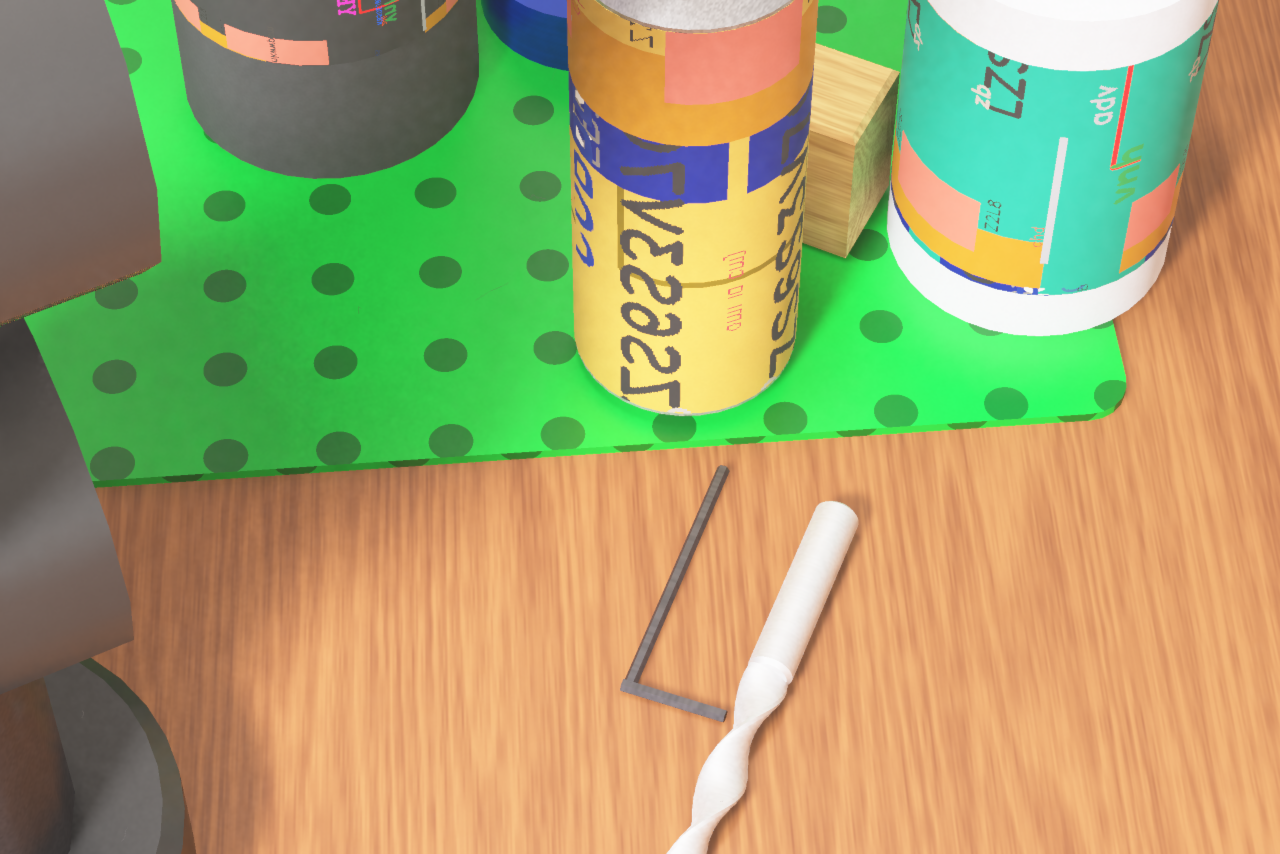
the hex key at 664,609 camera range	69.0 centimetres
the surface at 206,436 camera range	72.0 centimetres
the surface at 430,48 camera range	75.2 centimetres
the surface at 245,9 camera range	72.7 centimetres
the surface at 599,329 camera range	70.9 centimetres
